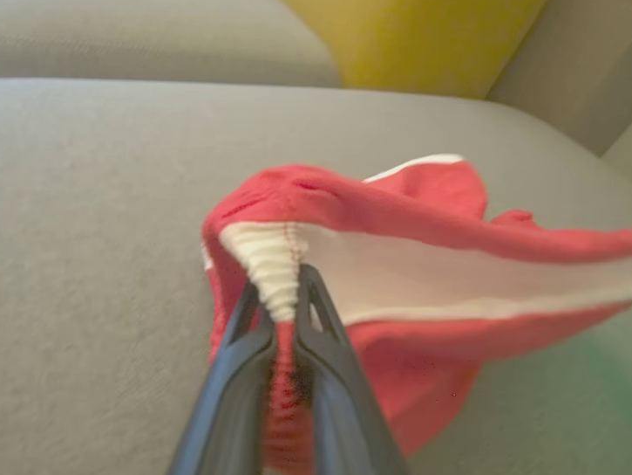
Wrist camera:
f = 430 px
The range from the camera to the point at (10,39) is 45 cm.
From the camera's viewpoint, the farther of the point at (498,413) and the point at (135,405) is the point at (498,413).
In this image, the depth of the point at (186,157) is roughly 31 cm.
Looking through the camera, the point at (80,45) is about 49 cm away.
